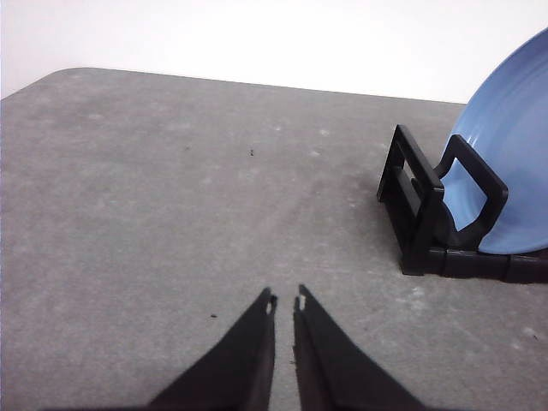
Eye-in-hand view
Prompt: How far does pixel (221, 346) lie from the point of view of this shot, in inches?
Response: 3.4 inches.

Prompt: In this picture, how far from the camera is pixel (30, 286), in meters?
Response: 0.265 meters.

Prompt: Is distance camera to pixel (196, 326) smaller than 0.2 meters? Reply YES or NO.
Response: NO.

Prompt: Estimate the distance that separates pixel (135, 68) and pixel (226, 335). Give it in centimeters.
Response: 71.6 centimeters.

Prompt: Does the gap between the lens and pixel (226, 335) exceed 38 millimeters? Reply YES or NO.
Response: YES.

